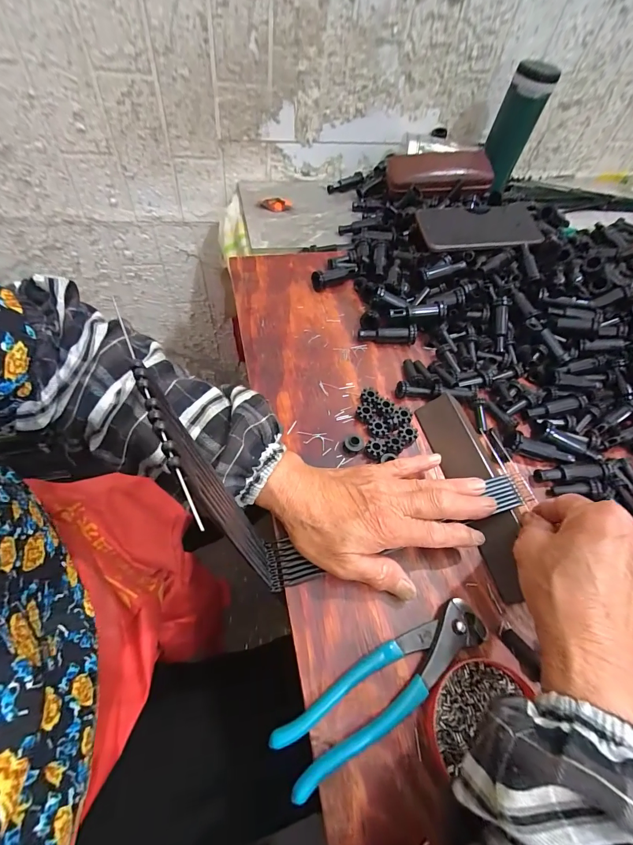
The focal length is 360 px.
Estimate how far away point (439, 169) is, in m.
0.531
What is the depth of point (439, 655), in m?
0.242
